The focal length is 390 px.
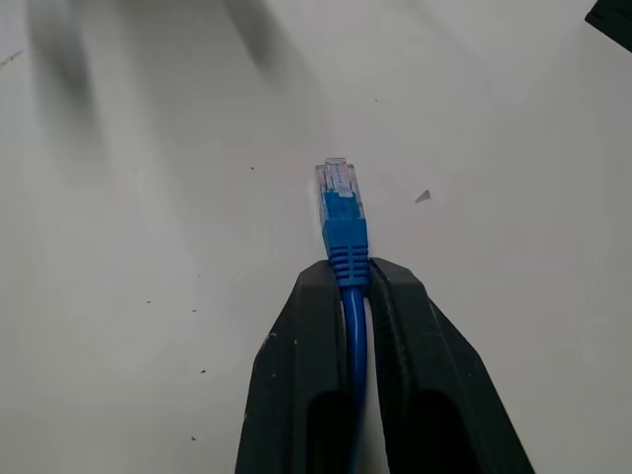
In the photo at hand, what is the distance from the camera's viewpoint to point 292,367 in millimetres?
63

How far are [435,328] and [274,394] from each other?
0.030m

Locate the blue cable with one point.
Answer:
[344,232]

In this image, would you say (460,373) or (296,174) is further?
(296,174)

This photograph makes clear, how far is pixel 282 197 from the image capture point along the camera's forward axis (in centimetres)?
12.1

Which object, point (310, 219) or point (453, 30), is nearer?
point (310, 219)

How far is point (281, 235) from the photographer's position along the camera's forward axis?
0.114 m

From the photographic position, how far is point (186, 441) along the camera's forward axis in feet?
0.279

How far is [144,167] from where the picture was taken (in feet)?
0.404

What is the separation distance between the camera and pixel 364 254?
0.098 m

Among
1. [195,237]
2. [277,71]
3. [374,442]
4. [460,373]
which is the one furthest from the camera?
[277,71]

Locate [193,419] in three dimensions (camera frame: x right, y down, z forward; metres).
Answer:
(-0.027, 0.041, 0.087)

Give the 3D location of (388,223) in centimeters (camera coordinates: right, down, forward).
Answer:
(2.4, -0.4, 12.0)

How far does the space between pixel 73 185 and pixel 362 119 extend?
0.324 ft

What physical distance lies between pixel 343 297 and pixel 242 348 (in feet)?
0.091

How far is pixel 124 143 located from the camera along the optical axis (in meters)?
0.127

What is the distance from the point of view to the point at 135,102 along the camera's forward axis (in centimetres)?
13.8

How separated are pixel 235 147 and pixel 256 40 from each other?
2.41 inches
